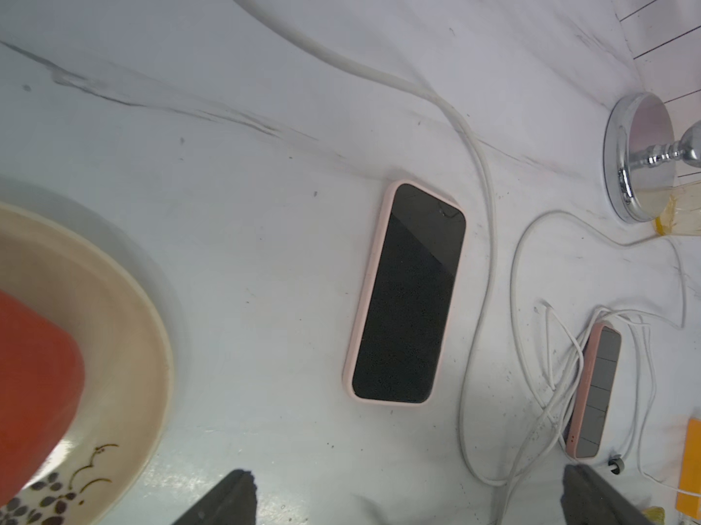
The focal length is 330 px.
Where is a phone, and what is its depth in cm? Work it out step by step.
Pixel: (395, 348)
Edges: (383, 402), (430, 191)
Apparent size = sqrt((430 - 383)^2 + (402 - 191)^2) = 216 px
Physical size ≈ 15.2 cm
Depth = focal length * physical size / apparent size = 330 * 15.2 / 216 = 23.2 cm
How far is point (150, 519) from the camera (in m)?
0.177
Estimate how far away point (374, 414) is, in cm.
24.8
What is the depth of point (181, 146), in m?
0.171
